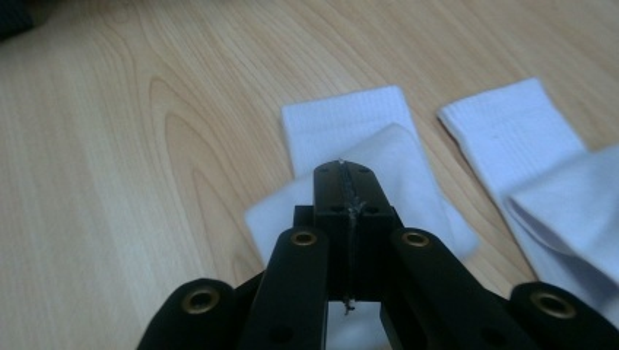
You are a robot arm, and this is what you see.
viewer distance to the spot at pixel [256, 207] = 15.3cm
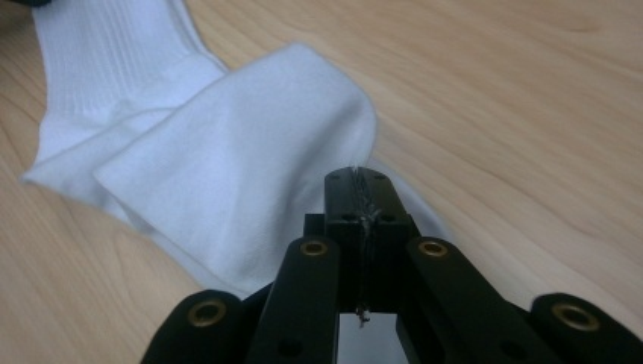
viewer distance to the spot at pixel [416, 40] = 16.7cm
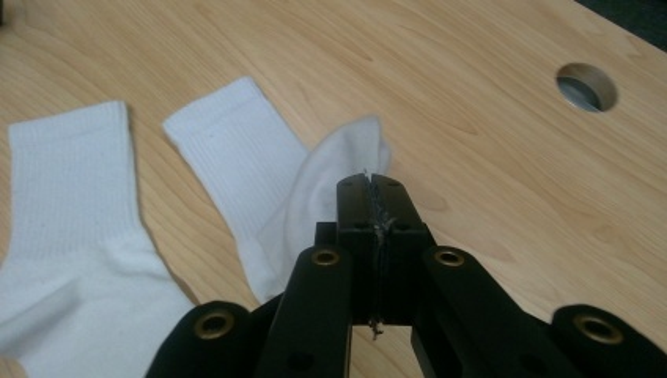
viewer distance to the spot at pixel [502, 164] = 24.0cm
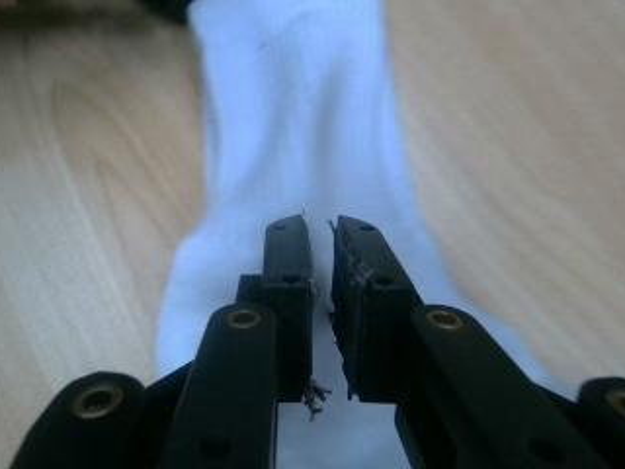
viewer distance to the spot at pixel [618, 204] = 15.9cm
